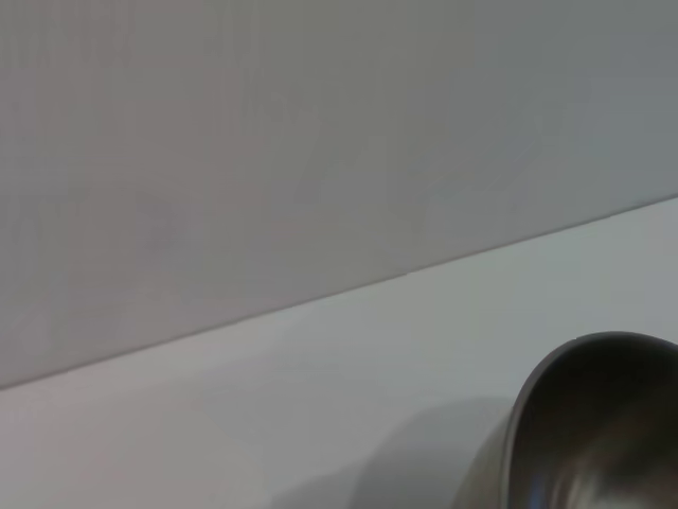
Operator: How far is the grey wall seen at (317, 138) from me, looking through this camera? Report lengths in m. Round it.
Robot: 0.33 m
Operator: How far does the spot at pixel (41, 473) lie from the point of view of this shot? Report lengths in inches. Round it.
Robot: 13 in
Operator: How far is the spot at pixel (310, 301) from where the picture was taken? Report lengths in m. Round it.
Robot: 0.44 m
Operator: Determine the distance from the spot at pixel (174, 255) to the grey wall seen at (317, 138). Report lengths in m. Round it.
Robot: 0.10 m
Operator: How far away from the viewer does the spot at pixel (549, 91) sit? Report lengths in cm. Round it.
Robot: 39 cm
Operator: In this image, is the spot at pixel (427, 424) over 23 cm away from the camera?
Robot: Yes
